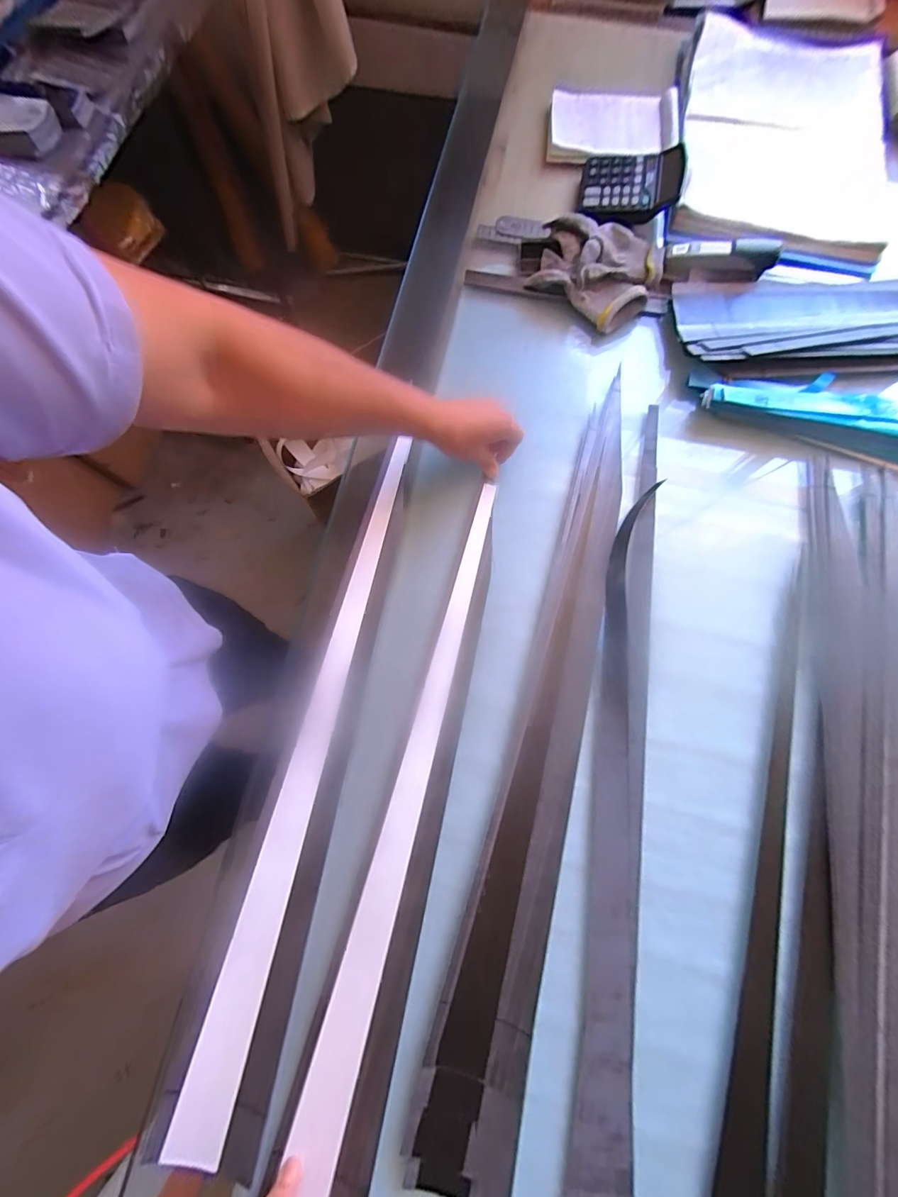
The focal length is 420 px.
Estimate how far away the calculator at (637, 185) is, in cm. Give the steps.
Endpoints: (577, 196), (683, 181)
Real size ≈ 16.4 cm
Size in the image = √((683 - 577)² + (196 - 181)²) = 107 px
Depth = focal length × real size / size in the image = 420 × 16.4 / 107 = 64.4 cm
